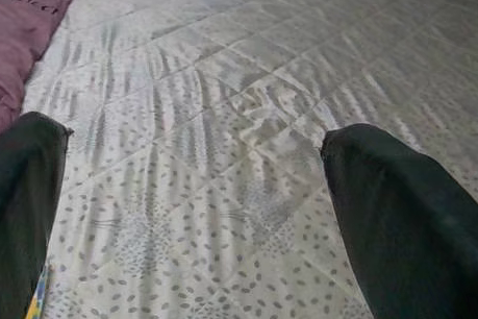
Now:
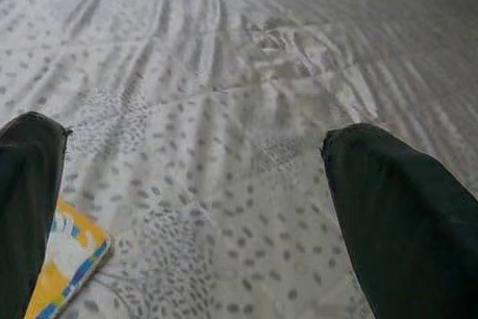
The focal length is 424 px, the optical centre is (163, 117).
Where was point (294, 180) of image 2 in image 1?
[288, 243]
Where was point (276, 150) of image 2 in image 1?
[270, 220]
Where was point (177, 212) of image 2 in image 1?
[209, 302]
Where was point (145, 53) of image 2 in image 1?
[152, 160]
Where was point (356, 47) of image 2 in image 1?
[321, 77]
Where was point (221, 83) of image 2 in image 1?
[216, 168]
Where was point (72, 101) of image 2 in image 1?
[112, 230]
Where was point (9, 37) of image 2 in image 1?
hidden
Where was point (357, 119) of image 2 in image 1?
hidden
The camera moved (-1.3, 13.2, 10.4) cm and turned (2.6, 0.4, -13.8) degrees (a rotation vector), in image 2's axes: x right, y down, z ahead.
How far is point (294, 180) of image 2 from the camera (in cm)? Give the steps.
Match in image 1: (288, 243)
Lens distortion: small
With the camera's turn undone = (288, 243) rotated by (-2.6, -0.4, 13.8) degrees = (250, 290)
Parallax in y = 290 - 180 = 110 px
Pixels from centre = 290 - 117 = 173 px
Depth = (focal length · move down - pixels from centre · move ahead) / parallax = (424 · 13.2 - 173 · 10.4) / 110 = (5596.8 - 1799.2) / 110 = 3797.6 / 110 = 34.5 cm
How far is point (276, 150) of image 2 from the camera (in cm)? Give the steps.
Match in image 1: (270, 220)
Lens distortion: small
With the camera's turn undone = (270, 220) rotated by (-2.6, -0.4, 13.8) degrees = (238, 263)
Parallax in y = 263 - 150 = 113 px
Pixels from centre = 263 - 117 = 146 px
Depth = (focal length · move down - pixels from centre · move ahead) / parallax = (424 · 13.2 - 146 · 10.4) / 113 = (5596.8 - 1518.4) / 113 = 4078.4 / 113 = 36.1 cm
